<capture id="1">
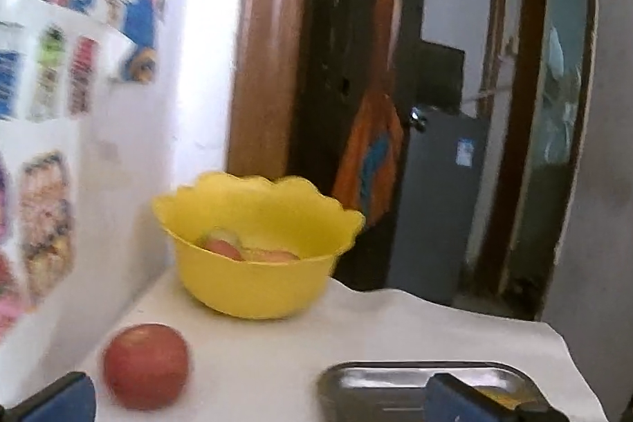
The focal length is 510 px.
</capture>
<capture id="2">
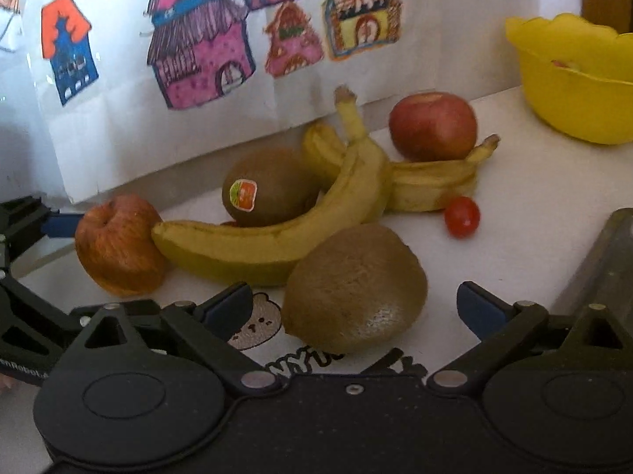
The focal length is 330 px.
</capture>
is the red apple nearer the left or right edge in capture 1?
left
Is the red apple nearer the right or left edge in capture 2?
right
